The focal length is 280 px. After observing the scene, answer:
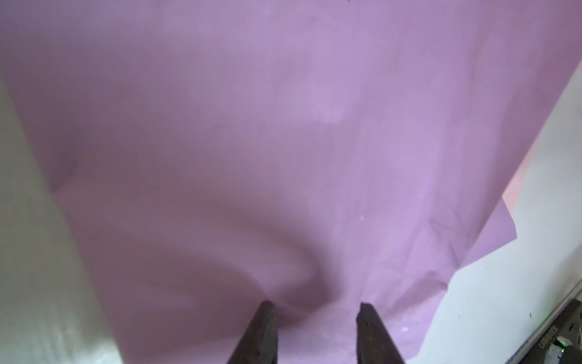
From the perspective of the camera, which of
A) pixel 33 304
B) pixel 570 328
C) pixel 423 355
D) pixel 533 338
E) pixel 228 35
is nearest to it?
pixel 228 35

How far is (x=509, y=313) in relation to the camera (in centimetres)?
25.9

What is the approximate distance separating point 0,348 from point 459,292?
24.7cm

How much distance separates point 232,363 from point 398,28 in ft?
0.34

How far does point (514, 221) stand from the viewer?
235 millimetres

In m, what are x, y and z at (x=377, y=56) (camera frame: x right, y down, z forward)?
(0.028, -0.038, 0.085)

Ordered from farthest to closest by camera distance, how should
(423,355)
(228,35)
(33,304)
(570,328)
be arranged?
1. (570,328)
2. (423,355)
3. (33,304)
4. (228,35)

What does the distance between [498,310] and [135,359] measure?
0.936 ft

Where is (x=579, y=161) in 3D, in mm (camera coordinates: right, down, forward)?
(335, -22, 289)

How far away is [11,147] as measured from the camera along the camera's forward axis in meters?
0.08

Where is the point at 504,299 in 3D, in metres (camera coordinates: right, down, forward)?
(0.201, 0.103, 0.249)

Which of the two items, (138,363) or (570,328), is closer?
(138,363)

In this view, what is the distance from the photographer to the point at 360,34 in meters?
0.08

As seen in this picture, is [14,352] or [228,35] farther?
[14,352]

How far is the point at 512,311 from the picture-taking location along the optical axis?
0.26m

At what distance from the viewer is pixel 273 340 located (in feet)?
0.29

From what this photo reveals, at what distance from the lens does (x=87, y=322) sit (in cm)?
10.5

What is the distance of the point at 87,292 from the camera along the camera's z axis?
103 millimetres

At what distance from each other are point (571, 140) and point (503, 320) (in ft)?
0.63

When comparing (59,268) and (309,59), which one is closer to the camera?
(309,59)

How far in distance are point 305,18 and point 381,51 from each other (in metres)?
0.03

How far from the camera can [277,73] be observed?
76 millimetres

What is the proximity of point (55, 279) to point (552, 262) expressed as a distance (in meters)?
0.42
